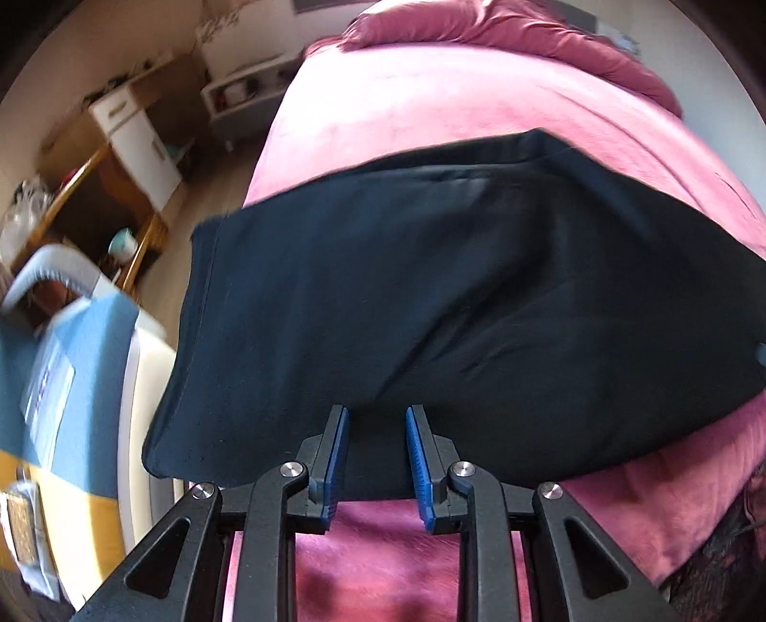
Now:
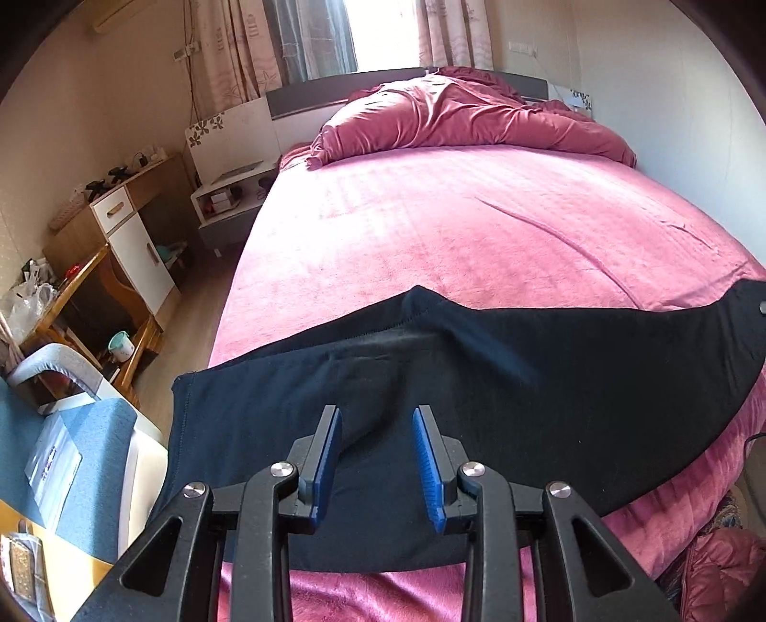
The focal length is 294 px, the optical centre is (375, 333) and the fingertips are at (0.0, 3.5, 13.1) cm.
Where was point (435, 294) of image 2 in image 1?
[559, 141]
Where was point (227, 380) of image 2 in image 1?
[278, 212]
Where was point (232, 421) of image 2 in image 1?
[291, 265]
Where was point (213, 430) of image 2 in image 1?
[254, 281]
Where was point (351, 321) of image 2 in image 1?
[457, 151]
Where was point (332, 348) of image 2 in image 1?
[448, 169]
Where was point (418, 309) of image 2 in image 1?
[542, 151]
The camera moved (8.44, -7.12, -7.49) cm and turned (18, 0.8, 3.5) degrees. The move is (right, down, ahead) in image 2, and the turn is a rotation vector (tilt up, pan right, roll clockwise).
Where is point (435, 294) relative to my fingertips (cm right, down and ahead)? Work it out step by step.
Match in image 1: (559, 141)
Lens distortion: too large to triangulate
Estimated depth ≈ 31.4 cm
Right of the camera = (x − centre x) × depth ÷ focal length = (435 − 375) × 31.4 ÷ 294 = 6.4 cm
Down from the camera = (y − centre y) × depth ÷ focal length = (294 − 333) × 31.4 ÷ 294 = -4.2 cm
Offset = (right, down, depth) − fingertips = (6.4, -4.2, 31.4) − (0.0, 3.5, 13.1) = (6.4, -7.7, 18.3) cm
Would the fingertips close on that exact spot? no
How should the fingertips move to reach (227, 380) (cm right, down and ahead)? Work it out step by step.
Match in image 1: (278, 212)
Lens distortion: too large to triangulate
Estimated depth ≈ 28.7 cm
Right of the camera ≈ -16.1 cm
Down from the camera ≈ 5.1 cm
Offset = (right, down, depth) − fingertips = (-16.1, 5.1, 28.7) − (0.0, 3.5, 13.1) = (-16.1, 1.6, 15.6) cm
Would the fingertips close on that exact spot? no
